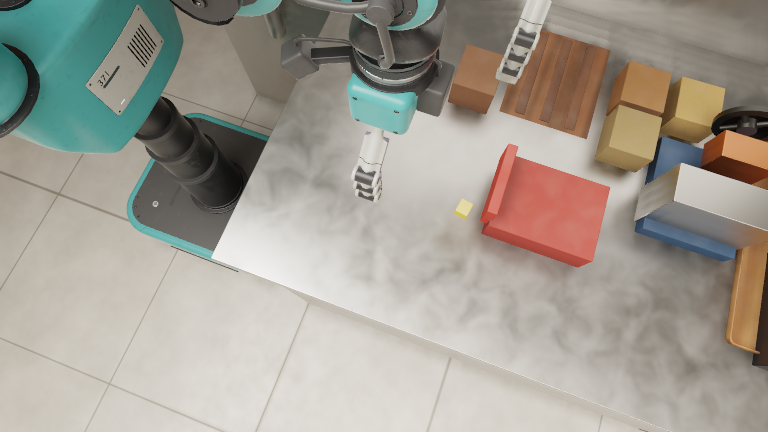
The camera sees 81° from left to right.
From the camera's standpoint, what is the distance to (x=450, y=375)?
1.599 metres

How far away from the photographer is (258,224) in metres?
0.822

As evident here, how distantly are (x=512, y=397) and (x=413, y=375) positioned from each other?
353mm

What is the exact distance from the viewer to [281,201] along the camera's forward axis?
835 millimetres

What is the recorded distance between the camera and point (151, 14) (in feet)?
2.749

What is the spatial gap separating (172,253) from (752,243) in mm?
1723

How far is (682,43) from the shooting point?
0.935 metres

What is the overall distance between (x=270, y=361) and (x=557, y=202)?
4.006ft

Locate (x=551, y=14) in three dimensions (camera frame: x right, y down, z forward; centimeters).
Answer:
(35.5, -42.7, 95.5)

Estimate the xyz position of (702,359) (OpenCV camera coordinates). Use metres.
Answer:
(0.535, 0.241, 0.757)

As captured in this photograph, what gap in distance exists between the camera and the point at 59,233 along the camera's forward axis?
174.3 cm

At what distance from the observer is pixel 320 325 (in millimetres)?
1647

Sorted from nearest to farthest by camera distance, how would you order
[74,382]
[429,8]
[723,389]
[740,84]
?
1. [429,8]
2. [723,389]
3. [740,84]
4. [74,382]

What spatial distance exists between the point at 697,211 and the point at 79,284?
1921 mm

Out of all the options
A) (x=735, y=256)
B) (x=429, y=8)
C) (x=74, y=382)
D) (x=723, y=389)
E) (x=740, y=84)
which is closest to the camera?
(x=429, y=8)

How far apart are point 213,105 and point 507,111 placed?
4.667ft

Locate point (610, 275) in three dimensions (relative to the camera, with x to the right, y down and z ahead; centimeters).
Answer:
(40.0, 10.5, 79.7)

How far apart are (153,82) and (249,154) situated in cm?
68.6

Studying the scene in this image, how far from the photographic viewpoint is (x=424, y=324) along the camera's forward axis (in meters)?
0.772

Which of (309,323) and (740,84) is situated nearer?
(740,84)

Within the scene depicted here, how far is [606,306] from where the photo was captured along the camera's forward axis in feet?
2.565

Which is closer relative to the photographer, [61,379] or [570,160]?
[570,160]

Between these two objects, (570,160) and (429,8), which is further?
(570,160)
